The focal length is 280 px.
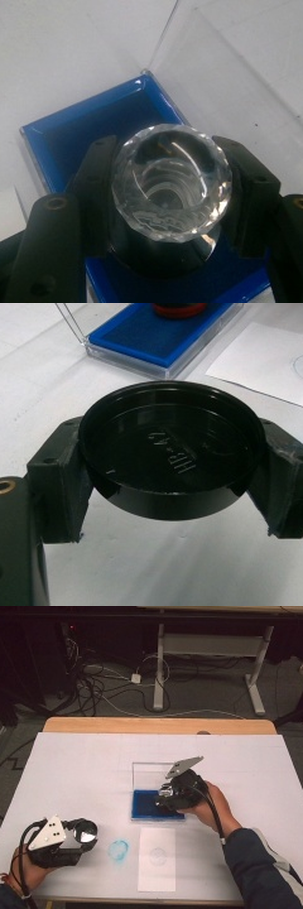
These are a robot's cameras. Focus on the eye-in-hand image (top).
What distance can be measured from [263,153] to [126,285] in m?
0.111

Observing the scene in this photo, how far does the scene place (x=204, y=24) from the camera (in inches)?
8.63

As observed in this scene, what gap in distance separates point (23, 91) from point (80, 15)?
8.2 cm

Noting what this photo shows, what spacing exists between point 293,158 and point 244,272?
81mm

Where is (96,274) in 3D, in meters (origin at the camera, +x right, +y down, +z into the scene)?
(-0.025, 0.056, 0.123)

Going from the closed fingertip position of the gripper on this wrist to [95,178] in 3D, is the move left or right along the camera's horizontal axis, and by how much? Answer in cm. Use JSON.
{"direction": "left", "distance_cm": 2.1}

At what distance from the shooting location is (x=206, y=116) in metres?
0.181

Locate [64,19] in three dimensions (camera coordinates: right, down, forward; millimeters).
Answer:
(-69, -105, 215)

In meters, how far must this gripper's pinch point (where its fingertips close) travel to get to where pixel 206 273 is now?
0.055

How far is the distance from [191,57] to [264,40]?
61mm

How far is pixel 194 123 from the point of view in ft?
0.587

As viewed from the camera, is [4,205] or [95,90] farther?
[95,90]

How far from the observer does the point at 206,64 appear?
7.89 inches

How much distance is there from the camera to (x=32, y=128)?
15.4 centimetres

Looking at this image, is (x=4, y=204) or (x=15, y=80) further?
(x=15, y=80)

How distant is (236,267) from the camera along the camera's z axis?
128 mm

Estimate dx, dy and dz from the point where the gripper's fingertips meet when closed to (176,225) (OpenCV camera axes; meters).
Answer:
(0.002, 0.015, -0.033)

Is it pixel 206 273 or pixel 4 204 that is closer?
pixel 206 273

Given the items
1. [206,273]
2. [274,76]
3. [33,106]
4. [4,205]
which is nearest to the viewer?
[206,273]

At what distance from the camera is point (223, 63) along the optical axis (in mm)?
202

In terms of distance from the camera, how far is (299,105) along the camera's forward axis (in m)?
0.188

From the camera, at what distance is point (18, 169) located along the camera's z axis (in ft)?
0.522

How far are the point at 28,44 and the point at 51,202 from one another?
0.174 metres

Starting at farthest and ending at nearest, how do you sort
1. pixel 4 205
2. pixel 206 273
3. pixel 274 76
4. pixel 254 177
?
1. pixel 274 76
2. pixel 4 205
3. pixel 206 273
4. pixel 254 177

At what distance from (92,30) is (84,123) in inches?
3.69

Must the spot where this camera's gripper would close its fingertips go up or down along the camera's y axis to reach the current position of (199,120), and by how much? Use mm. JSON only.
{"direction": "up", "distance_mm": 27}

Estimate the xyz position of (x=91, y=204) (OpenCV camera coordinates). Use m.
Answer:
(-0.017, 0.014, 0.075)
